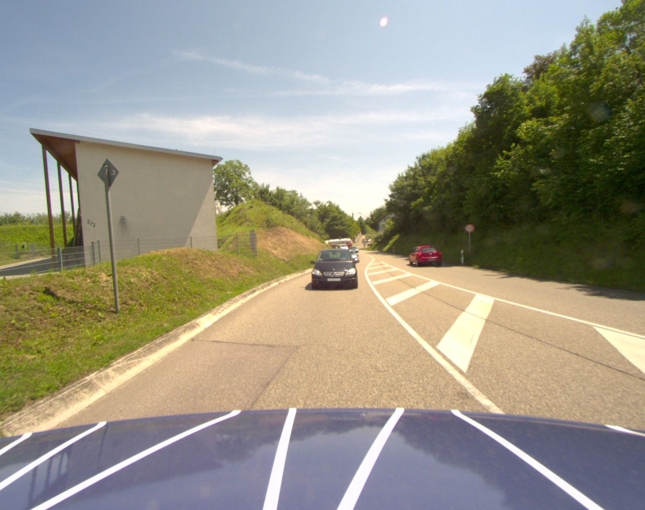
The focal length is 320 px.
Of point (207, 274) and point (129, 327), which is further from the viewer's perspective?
point (207, 274)

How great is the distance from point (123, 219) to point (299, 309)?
11.8m

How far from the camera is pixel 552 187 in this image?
16415mm

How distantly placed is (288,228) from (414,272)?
1701 centimetres

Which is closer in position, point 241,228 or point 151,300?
point 151,300

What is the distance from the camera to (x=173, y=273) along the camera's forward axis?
31.5 ft

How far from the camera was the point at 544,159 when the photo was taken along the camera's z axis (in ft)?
68.8

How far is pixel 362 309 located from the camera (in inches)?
364

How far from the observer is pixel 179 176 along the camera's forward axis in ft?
55.3

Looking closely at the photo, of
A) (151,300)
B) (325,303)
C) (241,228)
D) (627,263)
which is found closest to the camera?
(151,300)

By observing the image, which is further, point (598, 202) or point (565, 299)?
point (598, 202)

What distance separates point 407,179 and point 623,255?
4802 cm

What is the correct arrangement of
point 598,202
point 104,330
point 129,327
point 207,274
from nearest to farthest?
point 104,330, point 129,327, point 207,274, point 598,202

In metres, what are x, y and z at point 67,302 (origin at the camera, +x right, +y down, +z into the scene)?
(-5.05, 0.92, 5.78)

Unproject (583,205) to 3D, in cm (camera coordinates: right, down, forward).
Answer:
(1245, -239, 1664)

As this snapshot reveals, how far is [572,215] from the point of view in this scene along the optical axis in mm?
18368

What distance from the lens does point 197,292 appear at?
30.4 ft

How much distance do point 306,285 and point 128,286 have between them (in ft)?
30.0

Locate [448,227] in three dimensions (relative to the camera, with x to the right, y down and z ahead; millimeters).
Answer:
(12564, -2788, 33823)

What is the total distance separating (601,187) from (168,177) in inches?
794

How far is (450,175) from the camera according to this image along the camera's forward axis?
33.0m

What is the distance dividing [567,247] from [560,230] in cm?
238

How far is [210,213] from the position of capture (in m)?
17.9
